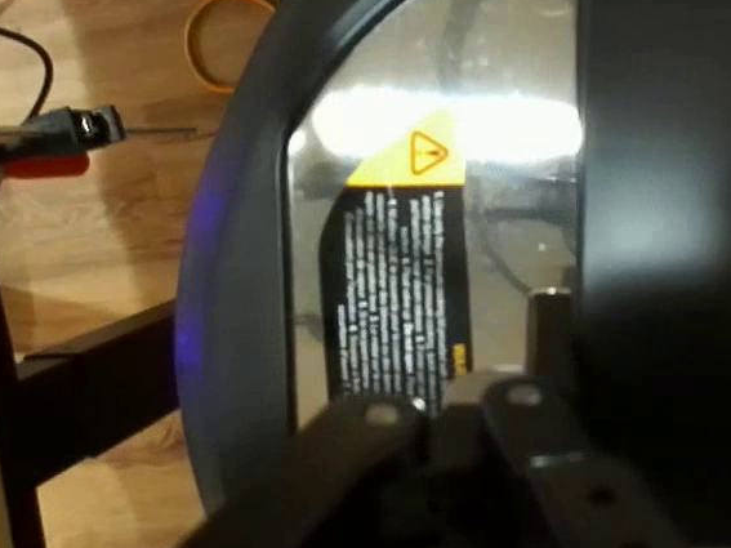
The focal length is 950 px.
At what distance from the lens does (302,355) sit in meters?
0.224

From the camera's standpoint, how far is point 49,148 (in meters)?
0.600

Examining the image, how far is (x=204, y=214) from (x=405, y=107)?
0.061m

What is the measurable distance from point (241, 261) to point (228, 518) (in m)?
0.128

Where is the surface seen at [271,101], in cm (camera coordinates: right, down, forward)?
(-2.1, -3.9, 21.8)

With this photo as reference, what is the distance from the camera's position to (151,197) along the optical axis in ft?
4.882

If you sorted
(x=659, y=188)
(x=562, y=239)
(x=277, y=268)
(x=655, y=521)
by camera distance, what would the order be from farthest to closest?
(x=277, y=268), (x=562, y=239), (x=659, y=188), (x=655, y=521)

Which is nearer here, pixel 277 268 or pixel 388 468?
pixel 388 468

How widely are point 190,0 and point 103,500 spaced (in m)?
0.816

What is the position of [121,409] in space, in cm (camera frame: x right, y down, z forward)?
(-18.8, 10.6, 77.6)

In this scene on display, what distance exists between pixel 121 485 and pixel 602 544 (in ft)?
5.281

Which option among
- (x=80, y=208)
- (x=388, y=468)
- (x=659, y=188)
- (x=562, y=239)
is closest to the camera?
(x=388, y=468)

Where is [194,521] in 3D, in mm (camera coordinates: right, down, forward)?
(-273, 402, 1593)

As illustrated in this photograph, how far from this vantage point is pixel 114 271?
5.024ft

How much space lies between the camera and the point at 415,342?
21.1 centimetres

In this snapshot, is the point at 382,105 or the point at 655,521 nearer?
the point at 655,521

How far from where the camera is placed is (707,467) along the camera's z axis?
0.146 m

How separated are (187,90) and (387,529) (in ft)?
4.522

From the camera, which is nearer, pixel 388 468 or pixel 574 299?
pixel 388 468

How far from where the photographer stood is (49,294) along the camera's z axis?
1573mm

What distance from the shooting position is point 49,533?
5.461 ft

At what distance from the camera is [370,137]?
0.677ft

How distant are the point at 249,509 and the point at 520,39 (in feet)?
0.395
